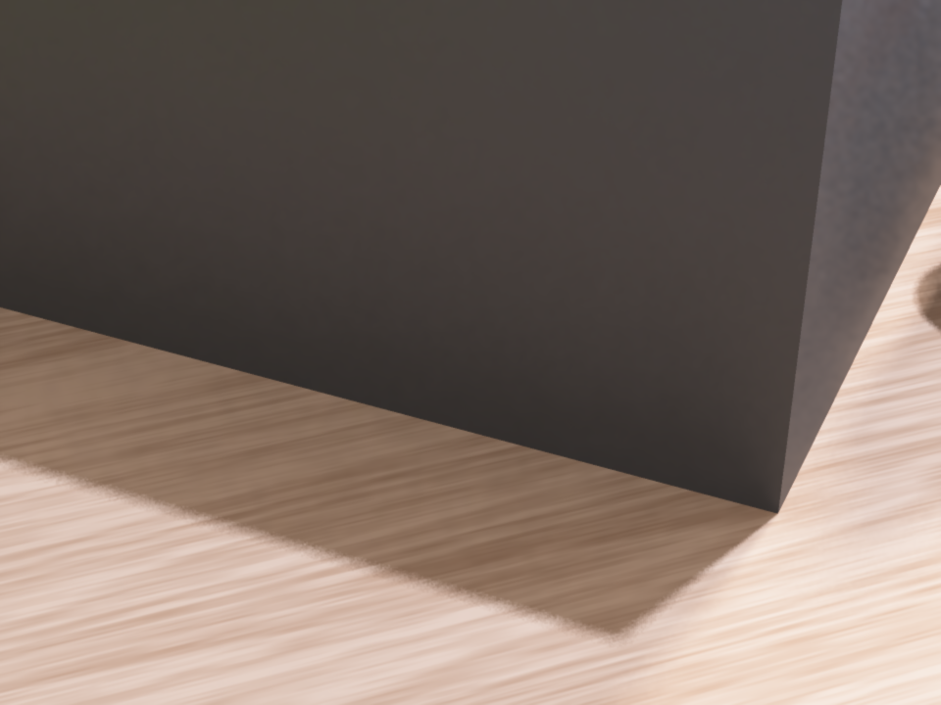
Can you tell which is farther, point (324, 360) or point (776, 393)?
point (324, 360)

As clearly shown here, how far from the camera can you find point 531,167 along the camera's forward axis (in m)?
0.70

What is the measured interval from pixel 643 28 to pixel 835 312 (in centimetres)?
14.1

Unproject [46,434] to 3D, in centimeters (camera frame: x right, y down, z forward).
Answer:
(-14.7, 2.8, 76.4)

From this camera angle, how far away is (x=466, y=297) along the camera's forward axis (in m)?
0.74

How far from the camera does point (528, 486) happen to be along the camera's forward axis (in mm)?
745

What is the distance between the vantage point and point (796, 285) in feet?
2.25

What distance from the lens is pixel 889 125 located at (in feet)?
2.49

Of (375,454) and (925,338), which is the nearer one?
(375,454)

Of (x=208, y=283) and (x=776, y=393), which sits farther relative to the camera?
(x=208, y=283)

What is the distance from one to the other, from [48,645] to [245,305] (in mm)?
158

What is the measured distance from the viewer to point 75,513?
72.8 cm

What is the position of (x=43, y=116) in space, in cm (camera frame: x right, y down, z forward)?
(-14.9, -8.3, 77.1)

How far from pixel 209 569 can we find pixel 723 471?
17.3cm

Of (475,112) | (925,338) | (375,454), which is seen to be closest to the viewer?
(475,112)

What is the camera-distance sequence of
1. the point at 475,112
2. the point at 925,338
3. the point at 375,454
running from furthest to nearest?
1. the point at 925,338
2. the point at 375,454
3. the point at 475,112

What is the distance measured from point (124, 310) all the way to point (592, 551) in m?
0.20

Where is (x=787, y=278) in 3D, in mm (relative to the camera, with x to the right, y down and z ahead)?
(98, -23, 686)

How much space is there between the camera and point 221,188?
0.76m

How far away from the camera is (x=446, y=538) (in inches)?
28.40

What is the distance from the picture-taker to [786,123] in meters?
0.66

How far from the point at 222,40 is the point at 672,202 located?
159mm

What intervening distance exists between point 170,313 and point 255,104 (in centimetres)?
10.1
